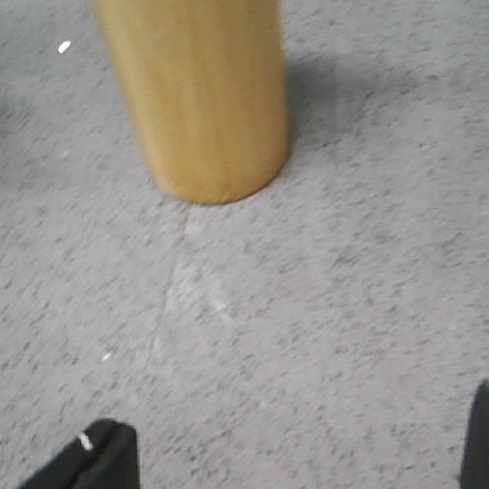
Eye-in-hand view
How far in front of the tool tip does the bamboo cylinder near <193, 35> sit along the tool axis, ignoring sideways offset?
18.1 cm forward.
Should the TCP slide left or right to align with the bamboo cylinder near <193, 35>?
The bamboo cylinder near <193, 35>? left.
